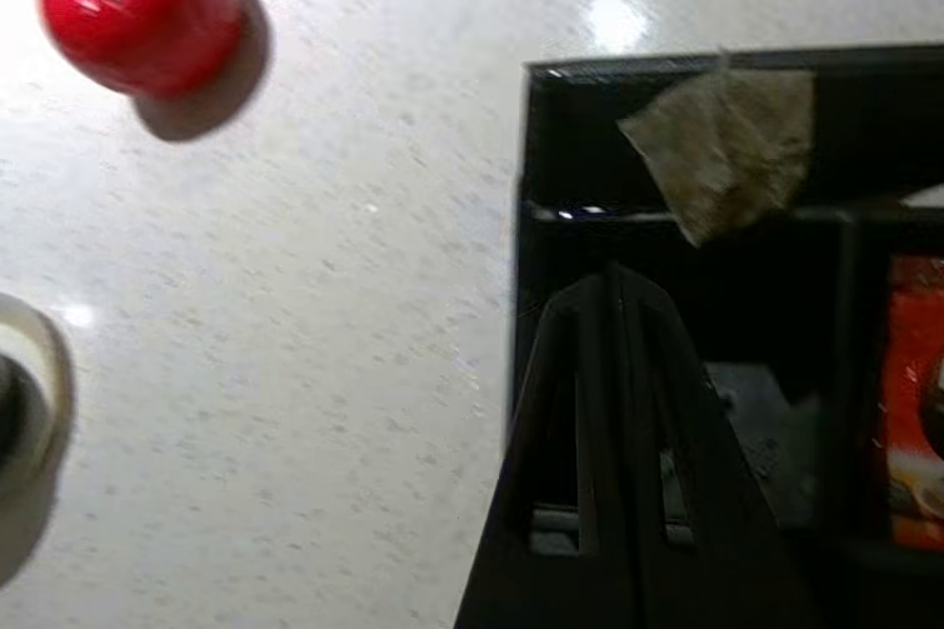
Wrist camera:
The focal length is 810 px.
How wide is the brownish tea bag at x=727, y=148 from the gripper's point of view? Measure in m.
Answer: 0.040m
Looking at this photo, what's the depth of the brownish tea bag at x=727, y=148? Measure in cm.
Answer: 18.4cm
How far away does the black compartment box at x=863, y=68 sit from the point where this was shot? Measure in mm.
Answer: 183mm
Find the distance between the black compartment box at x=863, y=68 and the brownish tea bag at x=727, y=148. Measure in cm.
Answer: 3.7cm
